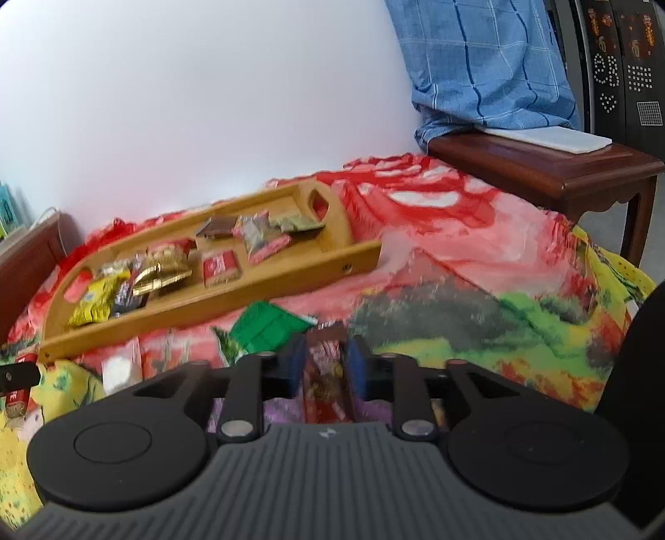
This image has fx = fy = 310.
Relative to the camera, the spot at (158,177) sits at a depth of 64 cm.
The distance separating the spot at (412,387) and the spot at (447,88) is roughly 68 cm.
The spot at (447,88) is farther from the camera than the spot at (412,387) by 48 cm.
The depth of the spot at (376,267) is 26 cm.
